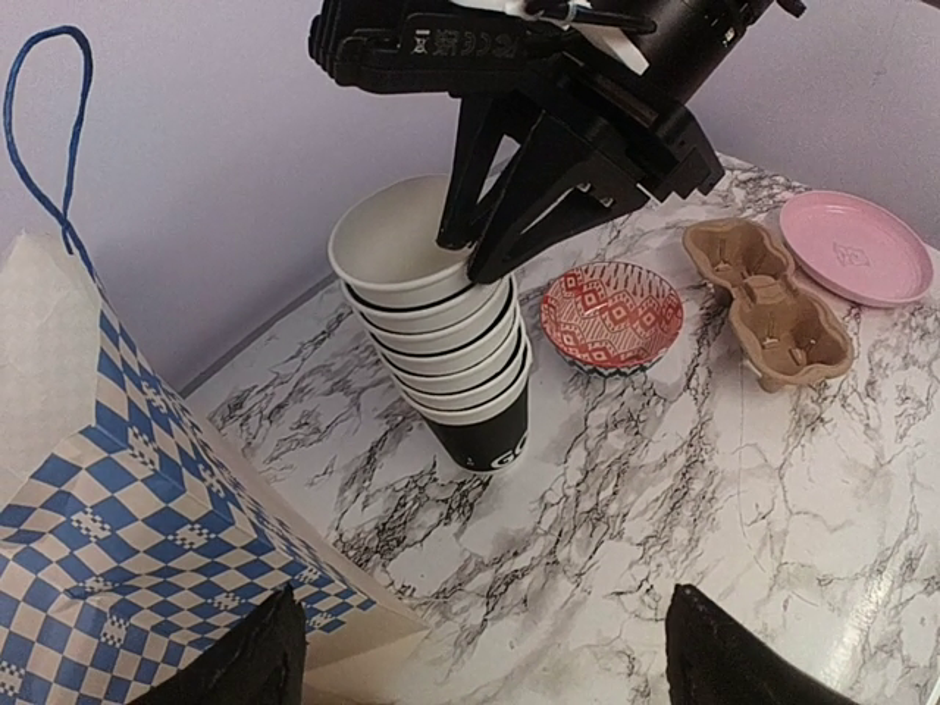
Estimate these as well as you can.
Operator: Does a leftward nudge carry the blue-and-white checked paper bag at (x=144, y=536) toward the centre or away from the centre of the image?
Robot: Away from the centre.
Operator: A person stands in front of the camera, facing it. Which of their hands, right or left, is farther from the blue-and-white checked paper bag at (x=144, y=536)?
Robot: Left.
